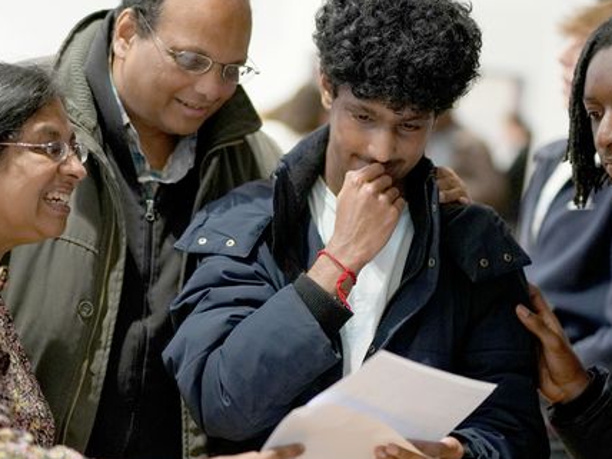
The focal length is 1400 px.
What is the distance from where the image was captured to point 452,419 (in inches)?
82.6

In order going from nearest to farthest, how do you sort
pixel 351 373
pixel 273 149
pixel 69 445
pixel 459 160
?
pixel 351 373 < pixel 69 445 < pixel 273 149 < pixel 459 160

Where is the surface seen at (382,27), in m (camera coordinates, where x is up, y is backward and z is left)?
(0.33, -2.30, -0.13)

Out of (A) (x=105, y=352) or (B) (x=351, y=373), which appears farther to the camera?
(A) (x=105, y=352)

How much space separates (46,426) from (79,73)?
0.83 metres

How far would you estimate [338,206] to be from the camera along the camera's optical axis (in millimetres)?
2283

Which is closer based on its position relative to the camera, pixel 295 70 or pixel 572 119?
pixel 572 119

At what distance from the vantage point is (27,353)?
248 centimetres

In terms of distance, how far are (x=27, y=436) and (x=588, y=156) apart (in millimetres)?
1129

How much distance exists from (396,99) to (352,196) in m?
0.17

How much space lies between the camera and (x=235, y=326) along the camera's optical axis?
2254mm

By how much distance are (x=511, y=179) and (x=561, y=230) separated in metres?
4.83

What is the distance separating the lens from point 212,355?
2241 mm

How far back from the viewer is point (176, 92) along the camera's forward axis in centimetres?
268

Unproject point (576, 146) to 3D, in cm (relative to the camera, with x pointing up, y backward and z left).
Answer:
(15, -247, -48)

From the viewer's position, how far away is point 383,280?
2.38 meters

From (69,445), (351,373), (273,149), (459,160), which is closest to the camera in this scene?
(351,373)

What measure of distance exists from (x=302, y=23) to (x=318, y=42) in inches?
276

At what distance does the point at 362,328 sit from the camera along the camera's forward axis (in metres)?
2.35

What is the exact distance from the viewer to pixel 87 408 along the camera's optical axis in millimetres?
2472

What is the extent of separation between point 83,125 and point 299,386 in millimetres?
737

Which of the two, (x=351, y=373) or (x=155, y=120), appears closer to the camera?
(x=351, y=373)

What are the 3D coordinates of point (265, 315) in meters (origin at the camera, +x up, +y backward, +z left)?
(-0.13, -2.19, 0.06)
